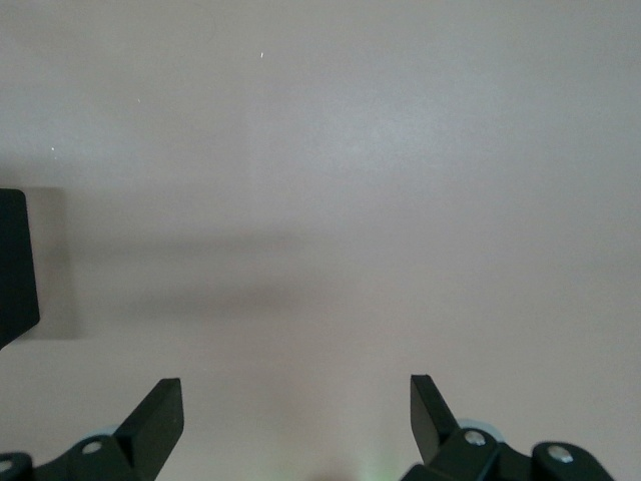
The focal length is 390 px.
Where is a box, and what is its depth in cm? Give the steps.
Location: (16, 260)
Edge pixels: (20, 190), (20, 336)
Size in the image = 336 - 190 = 146 px
Actual size ~ 21.8 cm
Distance = focal length * actual size / size in the image = 390 * 21.8 / 146 = 58.2 cm
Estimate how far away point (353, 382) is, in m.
0.66
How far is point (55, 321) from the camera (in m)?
0.64
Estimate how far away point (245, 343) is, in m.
0.65
